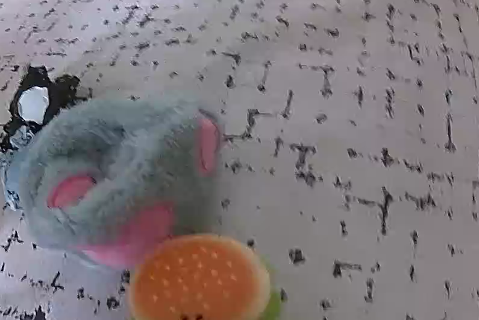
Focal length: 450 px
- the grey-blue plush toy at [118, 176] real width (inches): 3.0
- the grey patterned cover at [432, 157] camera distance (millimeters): 224
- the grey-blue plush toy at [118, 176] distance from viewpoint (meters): 0.182
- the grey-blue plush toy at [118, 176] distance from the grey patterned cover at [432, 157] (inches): 6.8
